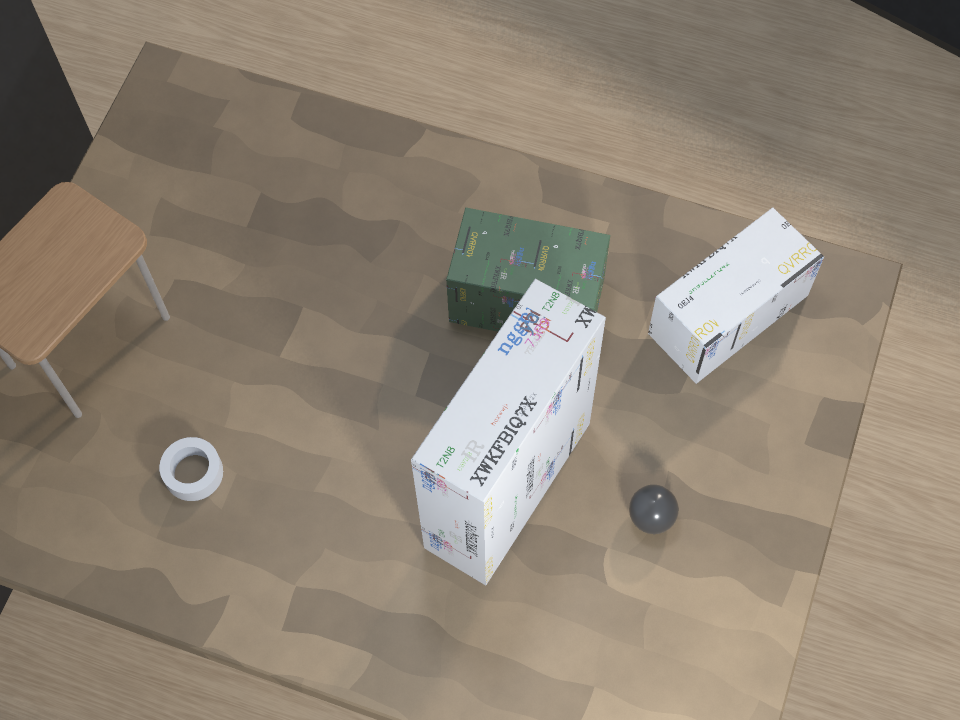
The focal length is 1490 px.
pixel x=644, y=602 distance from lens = 1.19m.
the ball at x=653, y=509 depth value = 1.18m.
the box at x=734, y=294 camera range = 1.22m.
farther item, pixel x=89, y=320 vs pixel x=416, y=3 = Pixel x=416, y=3.
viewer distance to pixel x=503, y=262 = 1.22m.
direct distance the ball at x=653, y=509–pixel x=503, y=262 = 0.24m.
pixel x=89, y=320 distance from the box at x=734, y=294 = 0.55m.
